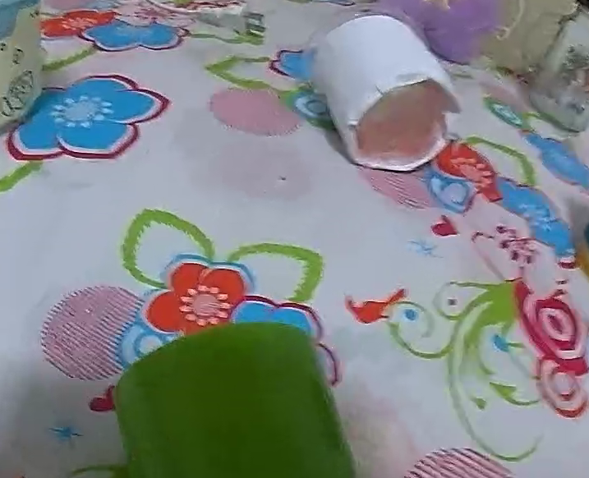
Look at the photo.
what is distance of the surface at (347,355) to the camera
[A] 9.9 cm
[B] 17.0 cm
B
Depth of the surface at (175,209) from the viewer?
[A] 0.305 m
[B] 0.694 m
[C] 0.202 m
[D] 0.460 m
C
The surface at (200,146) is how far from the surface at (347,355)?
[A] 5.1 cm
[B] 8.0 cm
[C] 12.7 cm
C
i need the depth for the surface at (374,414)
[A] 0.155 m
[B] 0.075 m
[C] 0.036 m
A
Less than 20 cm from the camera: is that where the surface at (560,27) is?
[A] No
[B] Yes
A
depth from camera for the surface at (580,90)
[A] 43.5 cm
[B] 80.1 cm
A
